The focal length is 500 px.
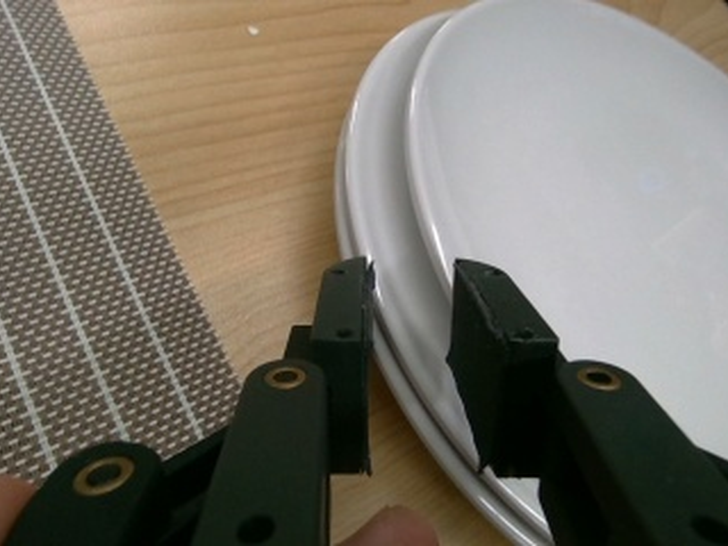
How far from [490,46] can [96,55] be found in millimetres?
125

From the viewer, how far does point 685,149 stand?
0.20 metres

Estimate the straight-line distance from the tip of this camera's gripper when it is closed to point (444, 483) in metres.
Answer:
0.05

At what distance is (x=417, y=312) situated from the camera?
10.2cm

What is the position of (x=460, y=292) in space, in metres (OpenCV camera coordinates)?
(0.018, 0.004, 0.091)

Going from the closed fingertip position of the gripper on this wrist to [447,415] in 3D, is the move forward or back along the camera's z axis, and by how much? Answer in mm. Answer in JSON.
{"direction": "back", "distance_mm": 18}

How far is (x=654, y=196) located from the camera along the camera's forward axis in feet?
0.61

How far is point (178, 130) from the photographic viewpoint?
0.14m

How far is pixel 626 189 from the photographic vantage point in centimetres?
18.2

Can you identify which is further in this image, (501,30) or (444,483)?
(501,30)

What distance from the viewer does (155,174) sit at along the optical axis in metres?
0.13

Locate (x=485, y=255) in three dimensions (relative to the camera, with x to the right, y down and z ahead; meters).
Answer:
(0.033, -0.005, 0.132)

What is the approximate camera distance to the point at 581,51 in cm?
19.5

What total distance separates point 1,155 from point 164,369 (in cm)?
6.4

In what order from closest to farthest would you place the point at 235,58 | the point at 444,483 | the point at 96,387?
the point at 96,387 < the point at 444,483 < the point at 235,58

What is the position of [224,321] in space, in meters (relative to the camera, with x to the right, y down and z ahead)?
(-0.033, 0.012, 0.118)

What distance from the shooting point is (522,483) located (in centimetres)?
9.1

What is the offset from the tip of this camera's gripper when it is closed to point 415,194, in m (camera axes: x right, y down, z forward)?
(0.001, -0.026, 0.003)

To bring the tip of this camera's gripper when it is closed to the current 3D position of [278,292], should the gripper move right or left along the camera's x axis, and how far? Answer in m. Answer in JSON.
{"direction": "left", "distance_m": 0.033}

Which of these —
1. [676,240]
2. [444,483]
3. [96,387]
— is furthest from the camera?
[676,240]

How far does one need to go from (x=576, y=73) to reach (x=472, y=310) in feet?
0.49

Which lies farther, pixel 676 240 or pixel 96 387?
pixel 676 240

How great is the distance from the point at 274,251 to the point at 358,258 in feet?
0.12

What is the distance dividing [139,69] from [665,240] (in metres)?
0.18

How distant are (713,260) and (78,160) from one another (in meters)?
0.21

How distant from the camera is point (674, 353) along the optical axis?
15.4 cm
